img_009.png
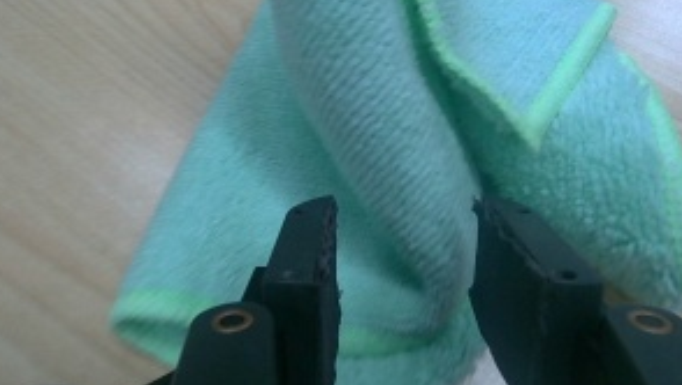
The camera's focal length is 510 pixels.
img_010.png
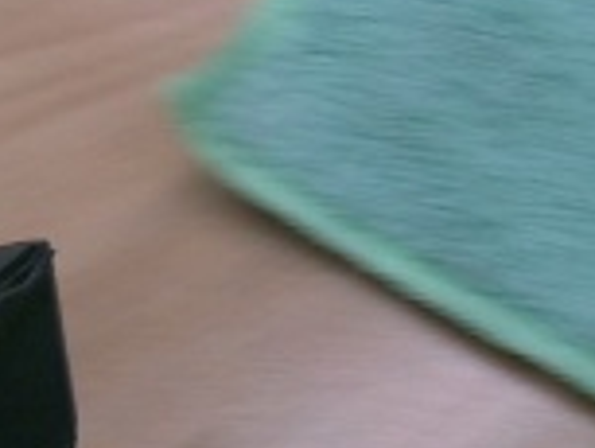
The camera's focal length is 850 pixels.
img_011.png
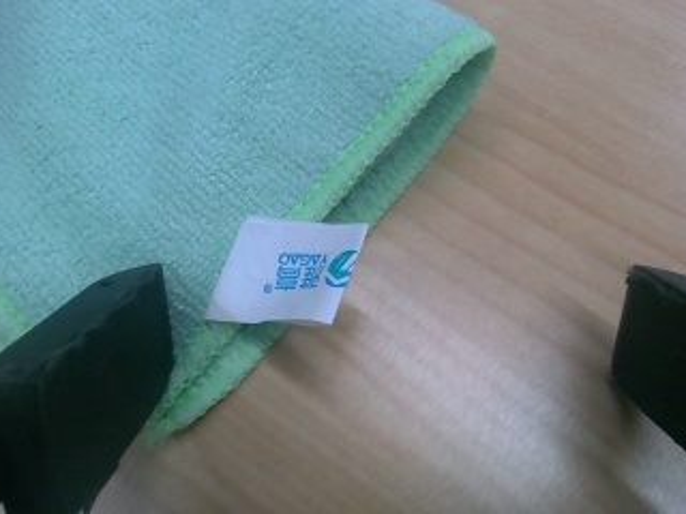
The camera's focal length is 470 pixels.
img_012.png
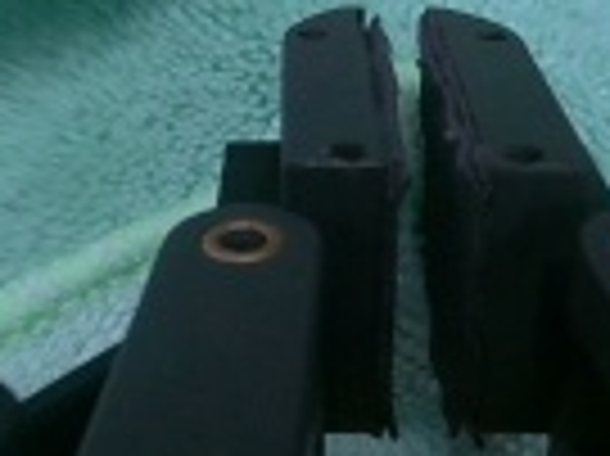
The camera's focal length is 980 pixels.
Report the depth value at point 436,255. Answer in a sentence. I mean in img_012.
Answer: Measured from the camera, point 436,255 is 3.8 in away.
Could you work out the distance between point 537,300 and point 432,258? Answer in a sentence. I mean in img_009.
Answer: Going straight from point 537,300 to point 432,258 covers 1.0 in.
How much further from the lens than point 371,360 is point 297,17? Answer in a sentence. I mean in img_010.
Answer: The camera's distance to point 297,17 is greater than its distance to point 371,360 by 1.4 in.
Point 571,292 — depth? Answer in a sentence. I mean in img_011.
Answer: The distance from the camera to point 571,292 is 4.1 in.
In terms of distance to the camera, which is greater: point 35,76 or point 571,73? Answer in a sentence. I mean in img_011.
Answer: Of point 35,76 and point 571,73, the one sitting further away is point 571,73.
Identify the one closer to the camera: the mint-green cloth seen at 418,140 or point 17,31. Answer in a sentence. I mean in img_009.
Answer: Of the mint-green cloth seen at 418,140 and point 17,31, the one in front from the camera's view is the mint-green cloth seen at 418,140.
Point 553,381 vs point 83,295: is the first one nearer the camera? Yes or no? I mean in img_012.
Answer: Yes
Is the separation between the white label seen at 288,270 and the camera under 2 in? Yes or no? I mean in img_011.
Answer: No
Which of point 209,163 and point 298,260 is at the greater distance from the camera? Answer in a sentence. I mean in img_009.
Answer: Of the pair point 209,163 and point 298,260, the one farther out is point 209,163.
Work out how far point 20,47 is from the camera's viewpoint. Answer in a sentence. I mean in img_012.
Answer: Point 20,47 sits 4.6 in from the camera.
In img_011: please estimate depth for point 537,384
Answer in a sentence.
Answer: Point 537,384 appears at a camera distance of 3.7 in.
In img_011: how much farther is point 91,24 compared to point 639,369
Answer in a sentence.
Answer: Along the viewing axis, point 91,24 lies beyond point 639,369 by 1.1 in.
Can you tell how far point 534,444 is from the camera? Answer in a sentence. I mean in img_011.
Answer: Looking through the camera, point 534,444 is about 3.5 in away.
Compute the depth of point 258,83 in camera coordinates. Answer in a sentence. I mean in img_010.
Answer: Looking through the camera, point 258,83 is about 6.1 in away.
